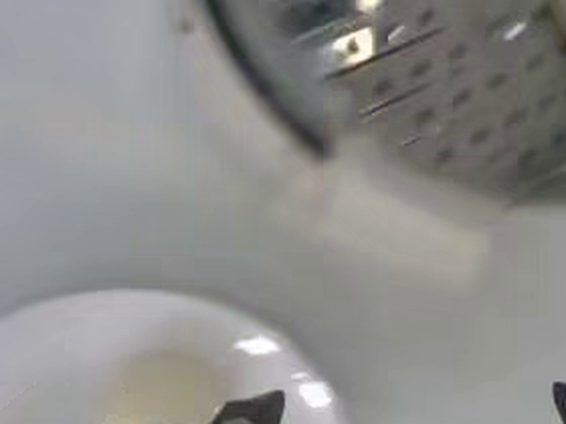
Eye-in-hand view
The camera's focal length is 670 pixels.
Query: Camera-wise, the surface at <245, 309> or the surface at <439, 63>, which is closer?
Result: The surface at <439, 63>
Query: I'd like to know the distance between the surface at <312, 318> and the surface at <439, 63>.
Result: Roughly 21.0 cm
Query: Please give distance of the surface at <245, 309> from the surface at <391, 27>.
Result: Roughly 21.9 cm
Query: What depth does the camera see the surface at <312, 318> at?
Result: Roughly 47.4 cm
Query: In this photo, does the surface at <61, 87> lie less than 60 cm from the point the shot was taken from? Yes or no?
Result: Yes
